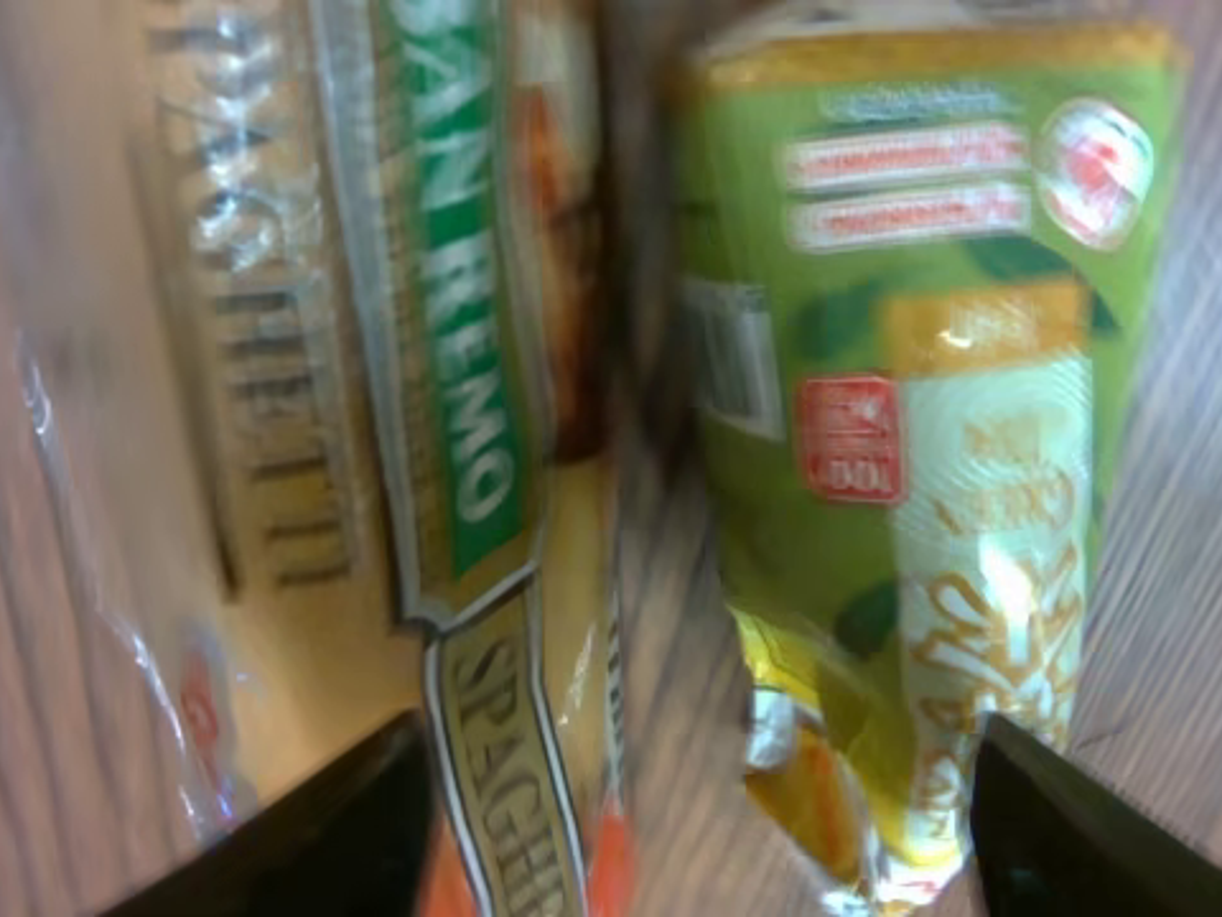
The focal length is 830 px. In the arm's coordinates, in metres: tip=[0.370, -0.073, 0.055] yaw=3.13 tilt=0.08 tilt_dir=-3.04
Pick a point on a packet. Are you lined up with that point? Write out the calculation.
Packet: pixel (927, 154)
Where the gripper would land: (672, 513)
Gap right in the picture: about 0.027 m
Gap up in the picture: about 0.064 m
Picture right, in the arm's axes = (cos(yaw), sin(yaw)) = (cos(3.13), sin(3.13)) = (-1.000, 0.012)
Picture up, in the arm's axes = (-sin(yaw), cos(yaw)) = (-0.012, -1.000)
Move = gap right * picture right + gap up * picture up = 0.027 * (-1.000, 0.012) + 0.064 * (-0.012, -1.000) = (-0.028, -0.064) m
Target = tip + move = (0.370, -0.073) + (-0.028, -0.064) = (0.342, -0.137) m
Length of the move = sqrt((-0.028)^2 + (-0.064)^2) = 0.070 m
Lined up (within 0.02 m)? 0.070 >= 0.02, so no
